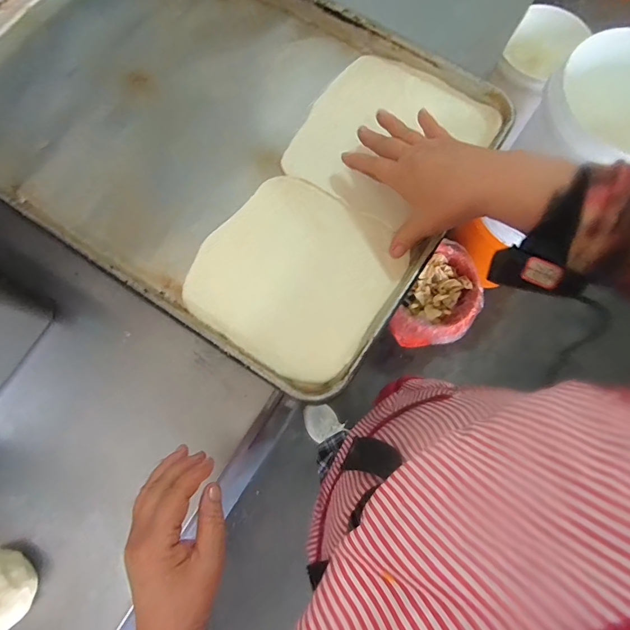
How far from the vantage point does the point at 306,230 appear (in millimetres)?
409

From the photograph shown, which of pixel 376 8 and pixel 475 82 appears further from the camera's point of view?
pixel 376 8

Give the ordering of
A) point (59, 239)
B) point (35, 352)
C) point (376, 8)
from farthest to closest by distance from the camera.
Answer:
point (376, 8) → point (35, 352) → point (59, 239)

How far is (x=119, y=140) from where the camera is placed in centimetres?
45.3

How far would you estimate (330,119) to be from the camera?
441mm

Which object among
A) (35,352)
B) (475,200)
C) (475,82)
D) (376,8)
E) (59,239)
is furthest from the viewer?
(376,8)

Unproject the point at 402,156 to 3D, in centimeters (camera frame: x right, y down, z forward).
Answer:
(8.1, -14.6, 35.9)

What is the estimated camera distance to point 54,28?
483 mm

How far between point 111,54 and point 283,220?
308mm

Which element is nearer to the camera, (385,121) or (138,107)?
(385,121)

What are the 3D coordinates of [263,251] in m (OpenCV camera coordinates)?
(-0.054, -0.066, 0.403)

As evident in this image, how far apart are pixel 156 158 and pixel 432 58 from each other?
33.6 cm

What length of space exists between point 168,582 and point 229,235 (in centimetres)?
30.2

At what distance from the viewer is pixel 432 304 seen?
113.9 centimetres

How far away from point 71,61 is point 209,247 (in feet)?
0.995

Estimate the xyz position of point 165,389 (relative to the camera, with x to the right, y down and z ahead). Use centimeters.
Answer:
(-20.1, 10.1, 52.2)

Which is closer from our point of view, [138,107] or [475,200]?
[475,200]

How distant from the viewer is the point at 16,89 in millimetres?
455

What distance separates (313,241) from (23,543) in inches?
19.48

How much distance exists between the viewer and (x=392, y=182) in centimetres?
36.4

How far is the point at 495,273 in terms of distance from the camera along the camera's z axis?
1.080 ft

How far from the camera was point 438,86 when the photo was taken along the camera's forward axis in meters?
0.450

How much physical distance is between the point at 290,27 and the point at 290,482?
1.176 m
